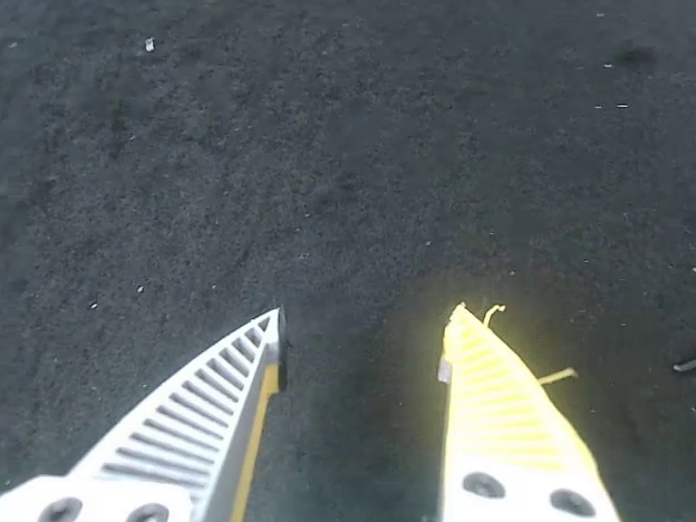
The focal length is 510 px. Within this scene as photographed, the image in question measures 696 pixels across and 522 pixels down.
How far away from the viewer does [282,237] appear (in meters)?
0.207

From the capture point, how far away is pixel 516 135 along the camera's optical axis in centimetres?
24.3

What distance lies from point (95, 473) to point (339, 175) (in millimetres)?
164

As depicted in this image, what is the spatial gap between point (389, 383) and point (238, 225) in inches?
3.42

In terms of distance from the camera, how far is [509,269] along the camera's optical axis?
21.4 cm

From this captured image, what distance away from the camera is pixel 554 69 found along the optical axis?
263 millimetres

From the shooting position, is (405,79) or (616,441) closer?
(616,441)

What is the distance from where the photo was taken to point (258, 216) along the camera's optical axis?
20.9 cm

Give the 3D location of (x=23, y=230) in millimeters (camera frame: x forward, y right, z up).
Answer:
(196, -127, 12)

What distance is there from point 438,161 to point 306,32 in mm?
96

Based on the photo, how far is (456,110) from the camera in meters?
0.244

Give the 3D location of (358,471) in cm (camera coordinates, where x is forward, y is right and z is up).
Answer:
(17.6, 0.4, -7.2)

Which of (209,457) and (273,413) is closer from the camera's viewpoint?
(209,457)

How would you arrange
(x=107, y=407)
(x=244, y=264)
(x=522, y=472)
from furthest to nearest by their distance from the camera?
(x=244, y=264)
(x=107, y=407)
(x=522, y=472)

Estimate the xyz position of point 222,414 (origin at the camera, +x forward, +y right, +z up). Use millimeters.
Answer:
(95, -23, -29)

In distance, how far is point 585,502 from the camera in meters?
0.075

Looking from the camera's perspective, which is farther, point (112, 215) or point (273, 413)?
point (112, 215)

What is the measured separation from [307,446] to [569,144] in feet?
0.597

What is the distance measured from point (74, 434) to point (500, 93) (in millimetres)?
234

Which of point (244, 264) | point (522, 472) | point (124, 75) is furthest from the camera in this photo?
point (124, 75)

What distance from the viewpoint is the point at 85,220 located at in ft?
0.658

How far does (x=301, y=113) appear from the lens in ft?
0.765

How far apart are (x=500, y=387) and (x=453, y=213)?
0.421 feet
